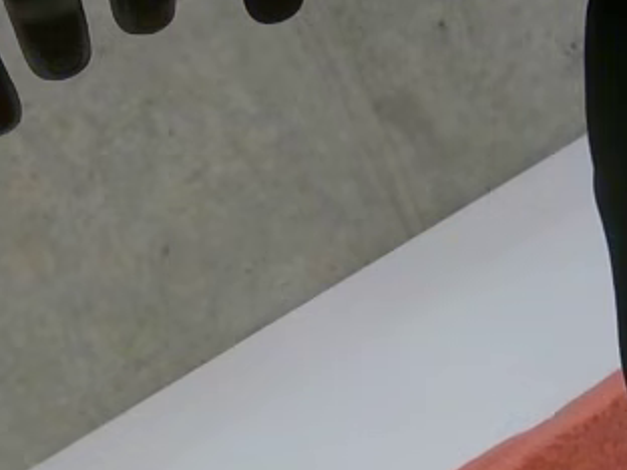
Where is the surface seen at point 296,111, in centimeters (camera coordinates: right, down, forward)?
(-1.5, -10.4, 68.7)

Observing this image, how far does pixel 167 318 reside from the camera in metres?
0.67

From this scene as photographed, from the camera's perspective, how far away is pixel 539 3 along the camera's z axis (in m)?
0.74

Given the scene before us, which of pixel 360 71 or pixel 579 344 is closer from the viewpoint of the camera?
pixel 579 344

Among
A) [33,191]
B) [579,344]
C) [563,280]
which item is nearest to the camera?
[579,344]

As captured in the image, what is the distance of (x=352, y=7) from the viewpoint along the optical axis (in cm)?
69.4

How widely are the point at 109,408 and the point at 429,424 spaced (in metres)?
0.36

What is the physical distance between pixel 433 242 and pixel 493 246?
0.09m

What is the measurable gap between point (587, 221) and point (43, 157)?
1.358 feet

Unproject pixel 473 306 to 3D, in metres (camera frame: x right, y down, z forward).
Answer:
(0.101, 0.046, 0.498)

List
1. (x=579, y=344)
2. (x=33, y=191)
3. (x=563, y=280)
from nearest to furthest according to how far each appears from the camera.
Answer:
1. (x=579, y=344)
2. (x=563, y=280)
3. (x=33, y=191)

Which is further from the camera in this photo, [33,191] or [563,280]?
[33,191]

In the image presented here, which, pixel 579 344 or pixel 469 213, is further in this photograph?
pixel 469 213

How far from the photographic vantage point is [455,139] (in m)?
0.73

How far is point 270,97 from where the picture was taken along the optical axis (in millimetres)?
679

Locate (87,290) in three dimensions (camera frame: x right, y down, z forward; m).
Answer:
(-0.187, 0.046, 0.648)

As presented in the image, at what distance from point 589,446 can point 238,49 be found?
0.47 metres

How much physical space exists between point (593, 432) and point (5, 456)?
506 mm

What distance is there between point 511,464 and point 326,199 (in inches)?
16.09

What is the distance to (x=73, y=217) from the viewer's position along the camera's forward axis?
641 millimetres

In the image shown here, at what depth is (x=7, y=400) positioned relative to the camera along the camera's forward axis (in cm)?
63.6

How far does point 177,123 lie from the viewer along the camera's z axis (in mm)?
659

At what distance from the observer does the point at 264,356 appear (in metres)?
0.61
